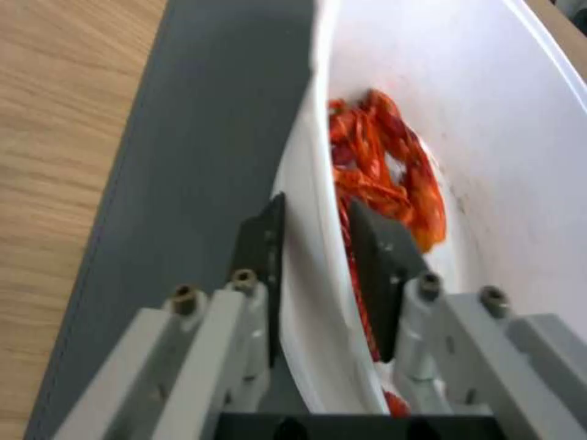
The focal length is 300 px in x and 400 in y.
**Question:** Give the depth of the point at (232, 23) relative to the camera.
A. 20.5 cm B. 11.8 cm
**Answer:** A.

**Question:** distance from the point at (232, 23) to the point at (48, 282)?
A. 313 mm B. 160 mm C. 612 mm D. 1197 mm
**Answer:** B.

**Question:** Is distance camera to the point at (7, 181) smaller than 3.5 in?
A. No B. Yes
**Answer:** A.

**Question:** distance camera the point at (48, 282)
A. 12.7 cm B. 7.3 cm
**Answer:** A.

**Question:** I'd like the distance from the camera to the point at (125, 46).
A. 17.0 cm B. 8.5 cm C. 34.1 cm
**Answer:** A.

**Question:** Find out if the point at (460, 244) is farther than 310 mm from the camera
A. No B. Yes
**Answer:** A.

